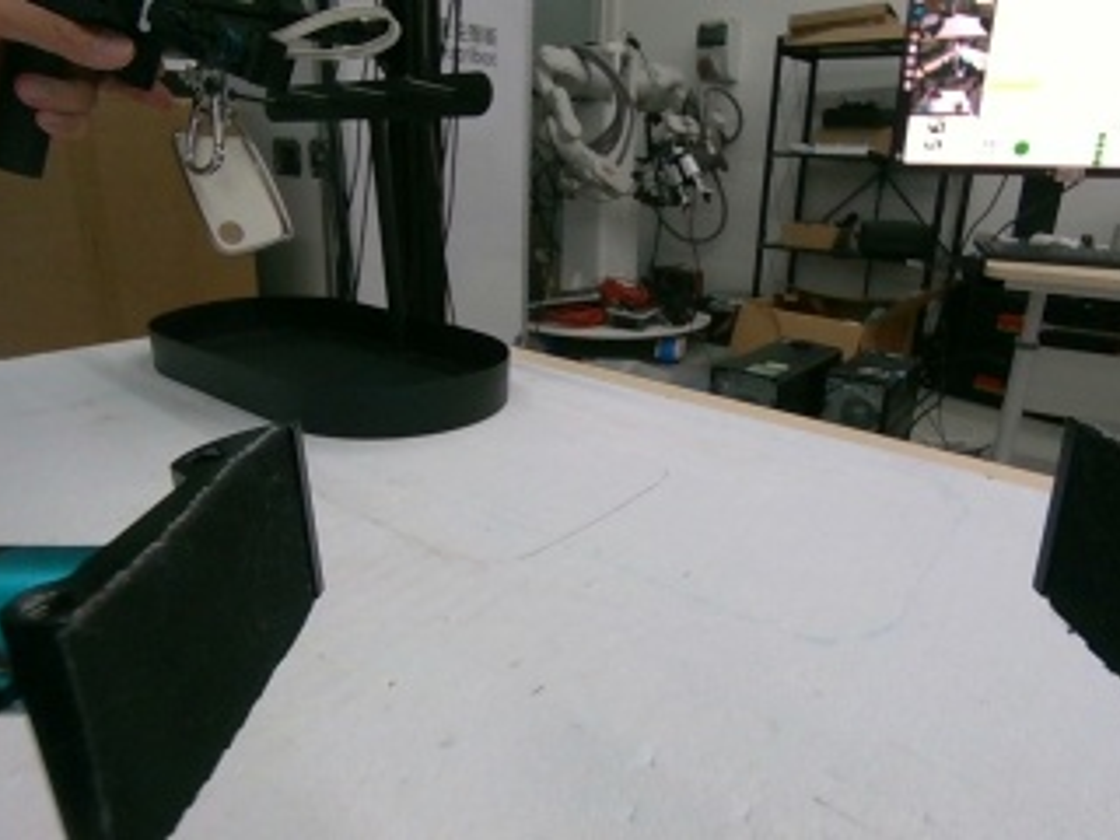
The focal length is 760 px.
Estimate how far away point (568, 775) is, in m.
0.20
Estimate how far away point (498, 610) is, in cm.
26.8
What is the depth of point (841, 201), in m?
3.26
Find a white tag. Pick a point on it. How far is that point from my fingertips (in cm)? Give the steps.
Where the fingertips would meet: pixel (654, 463), depth ~ 11.2 cm
White tag: pixel (236, 197), depth ~ 38.7 cm
Ahead = object depth - fingertip depth = 38.7 - 11.2 = 27.5 cm
Right of the fingertips ~ -19.1 cm
Down from the fingertips ~ -11.9 cm
Straight-line distance = sqrt(ahead**2 + right**2 + down**2) = sqrt(27.5**2 + (-19.1)**2 + (-11.9)**2) = 35.5 cm
